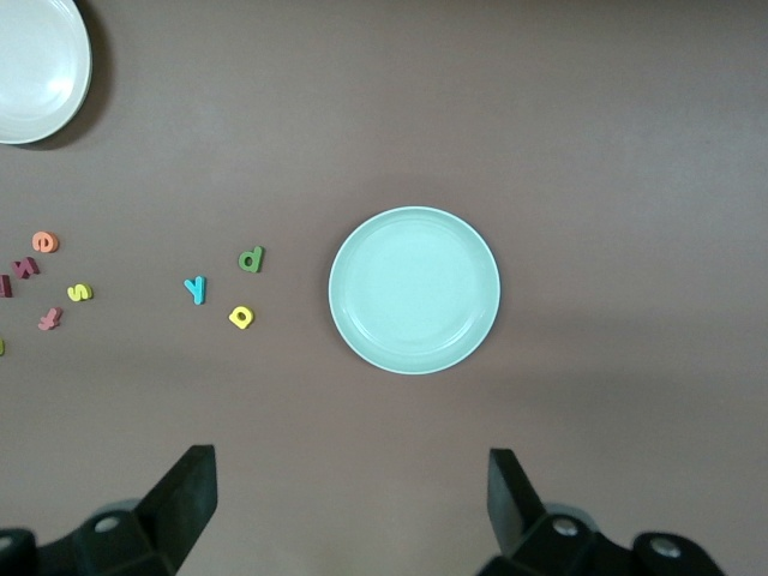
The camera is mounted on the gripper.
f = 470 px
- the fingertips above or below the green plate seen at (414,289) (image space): below
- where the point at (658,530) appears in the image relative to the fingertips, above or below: below
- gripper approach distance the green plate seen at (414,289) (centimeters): 40.1
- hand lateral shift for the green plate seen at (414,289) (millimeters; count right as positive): 48
